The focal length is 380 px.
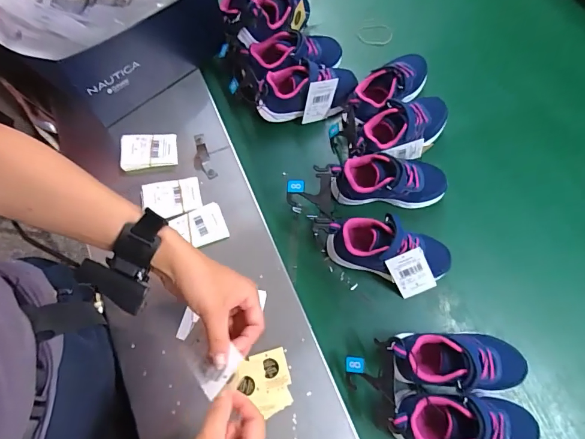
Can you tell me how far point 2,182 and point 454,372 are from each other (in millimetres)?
500

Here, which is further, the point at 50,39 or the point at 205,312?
the point at 50,39

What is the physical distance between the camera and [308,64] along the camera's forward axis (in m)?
0.586

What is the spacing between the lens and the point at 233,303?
0.365 m

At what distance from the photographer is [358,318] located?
53.9 centimetres

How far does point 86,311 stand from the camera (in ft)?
1.456

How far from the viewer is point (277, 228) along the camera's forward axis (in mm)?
579

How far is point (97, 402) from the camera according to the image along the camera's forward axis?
0.414 m

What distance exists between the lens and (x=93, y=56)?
1.613ft

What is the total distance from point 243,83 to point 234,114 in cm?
5.1

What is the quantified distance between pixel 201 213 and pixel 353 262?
22.3cm

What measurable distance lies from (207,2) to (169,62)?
10.9 centimetres

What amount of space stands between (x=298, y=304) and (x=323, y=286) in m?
0.054

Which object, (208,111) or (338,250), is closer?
(338,250)

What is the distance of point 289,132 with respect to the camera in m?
0.636

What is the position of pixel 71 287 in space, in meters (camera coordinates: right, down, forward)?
(-0.253, 0.078, 0.434)

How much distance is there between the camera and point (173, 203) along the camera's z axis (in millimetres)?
543

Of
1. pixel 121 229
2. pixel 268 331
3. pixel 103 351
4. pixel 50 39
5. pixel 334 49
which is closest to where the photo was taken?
pixel 121 229

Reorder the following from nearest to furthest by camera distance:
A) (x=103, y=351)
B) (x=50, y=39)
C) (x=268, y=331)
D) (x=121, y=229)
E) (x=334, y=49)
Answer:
(x=121, y=229), (x=103, y=351), (x=268, y=331), (x=50, y=39), (x=334, y=49)

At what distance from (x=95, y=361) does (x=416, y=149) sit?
508 mm

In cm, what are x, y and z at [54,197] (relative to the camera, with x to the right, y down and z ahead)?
(-20.6, -1.9, 32.9)

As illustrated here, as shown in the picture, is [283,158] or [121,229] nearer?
[121,229]

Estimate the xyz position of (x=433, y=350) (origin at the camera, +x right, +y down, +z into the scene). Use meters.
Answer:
(0.181, 0.168, 0.486)
